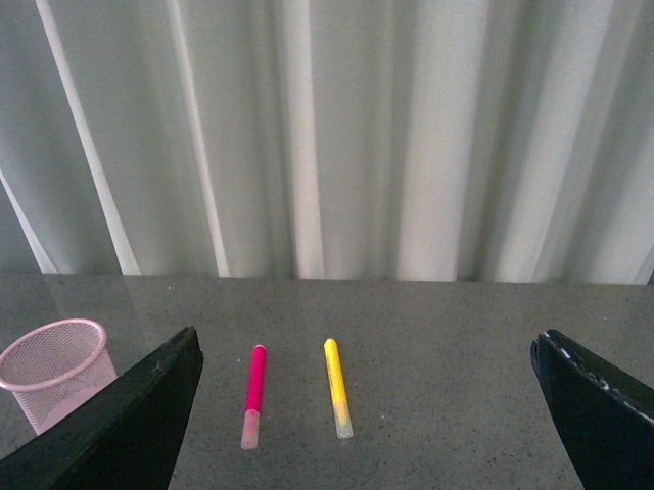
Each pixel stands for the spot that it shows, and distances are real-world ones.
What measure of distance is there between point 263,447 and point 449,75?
0.47 meters

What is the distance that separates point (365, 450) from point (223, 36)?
1.646 feet

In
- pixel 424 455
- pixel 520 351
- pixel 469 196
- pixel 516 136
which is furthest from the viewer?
pixel 469 196

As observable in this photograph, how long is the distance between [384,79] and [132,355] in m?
0.48

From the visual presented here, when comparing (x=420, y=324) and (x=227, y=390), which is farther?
(x=420, y=324)

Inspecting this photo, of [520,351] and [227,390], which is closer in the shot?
[227,390]

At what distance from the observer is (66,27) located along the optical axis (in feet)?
1.56

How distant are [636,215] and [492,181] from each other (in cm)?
20.5

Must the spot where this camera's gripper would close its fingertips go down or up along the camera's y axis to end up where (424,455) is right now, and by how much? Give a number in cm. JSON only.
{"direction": "down", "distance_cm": 17.3}

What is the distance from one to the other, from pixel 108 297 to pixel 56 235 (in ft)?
0.47

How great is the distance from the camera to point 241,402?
0.44m

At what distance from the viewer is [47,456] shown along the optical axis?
0.06m

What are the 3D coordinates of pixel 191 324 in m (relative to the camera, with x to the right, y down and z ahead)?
(-0.189, 0.104, 0.566)

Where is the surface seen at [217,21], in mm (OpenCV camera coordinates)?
(-134, -278, 492)

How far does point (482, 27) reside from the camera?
46.1cm

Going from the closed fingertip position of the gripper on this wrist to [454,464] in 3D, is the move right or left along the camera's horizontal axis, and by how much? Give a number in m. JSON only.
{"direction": "right", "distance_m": 0.109}

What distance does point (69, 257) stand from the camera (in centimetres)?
68.6

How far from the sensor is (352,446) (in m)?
0.39

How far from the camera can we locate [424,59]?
0.50 meters

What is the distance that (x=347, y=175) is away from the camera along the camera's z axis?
0.59 m

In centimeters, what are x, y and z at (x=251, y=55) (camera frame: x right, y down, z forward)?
(-9.9, -25.5, 53.1)

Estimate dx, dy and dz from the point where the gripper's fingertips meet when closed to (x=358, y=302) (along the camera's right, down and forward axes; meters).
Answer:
(0.037, 0.055, 0.502)

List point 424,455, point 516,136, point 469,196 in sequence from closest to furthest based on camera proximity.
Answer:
point 424,455 < point 516,136 < point 469,196

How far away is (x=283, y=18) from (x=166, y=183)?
0.30 metres

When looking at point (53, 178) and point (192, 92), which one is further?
point (53, 178)

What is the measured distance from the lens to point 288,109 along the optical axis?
546 mm

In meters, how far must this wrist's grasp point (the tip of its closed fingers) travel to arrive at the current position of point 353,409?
0.36
